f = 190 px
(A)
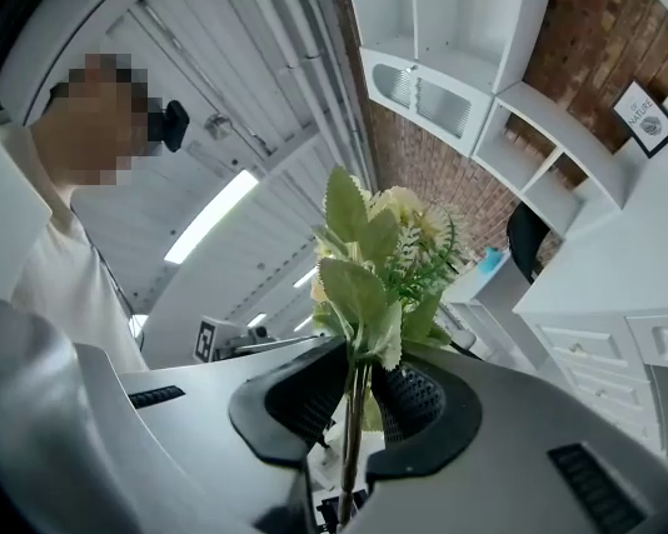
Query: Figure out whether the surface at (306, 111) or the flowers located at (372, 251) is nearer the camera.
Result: flowers located at (372, 251)
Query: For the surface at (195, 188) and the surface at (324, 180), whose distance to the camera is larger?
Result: surface at (324, 180)
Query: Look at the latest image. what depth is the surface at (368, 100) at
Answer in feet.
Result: 4.0
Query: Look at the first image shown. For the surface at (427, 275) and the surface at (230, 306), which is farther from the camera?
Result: surface at (230, 306)
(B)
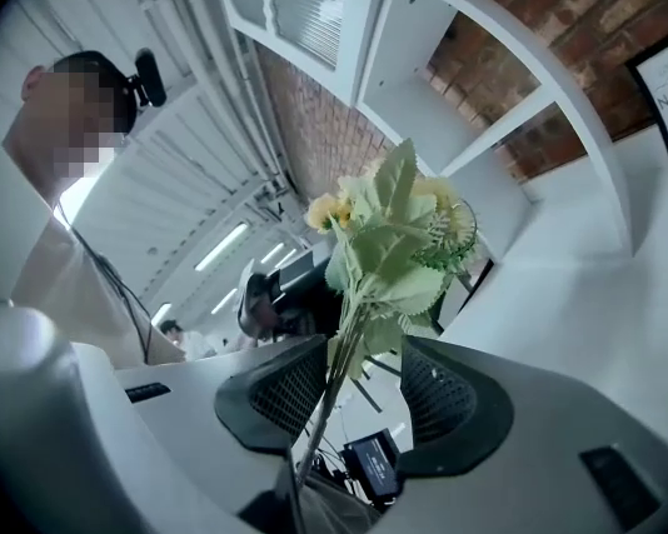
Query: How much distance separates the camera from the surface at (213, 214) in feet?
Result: 9.1
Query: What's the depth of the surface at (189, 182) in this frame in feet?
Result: 6.3
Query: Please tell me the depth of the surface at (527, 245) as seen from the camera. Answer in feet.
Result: 0.9
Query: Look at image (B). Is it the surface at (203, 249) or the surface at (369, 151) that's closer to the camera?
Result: surface at (369, 151)
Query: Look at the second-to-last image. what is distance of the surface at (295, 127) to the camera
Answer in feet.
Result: 5.4
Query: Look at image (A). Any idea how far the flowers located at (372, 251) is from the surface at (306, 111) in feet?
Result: 7.0
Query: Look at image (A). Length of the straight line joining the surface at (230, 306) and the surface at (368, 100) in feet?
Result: 13.6
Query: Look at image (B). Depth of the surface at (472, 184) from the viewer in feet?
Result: 1.0
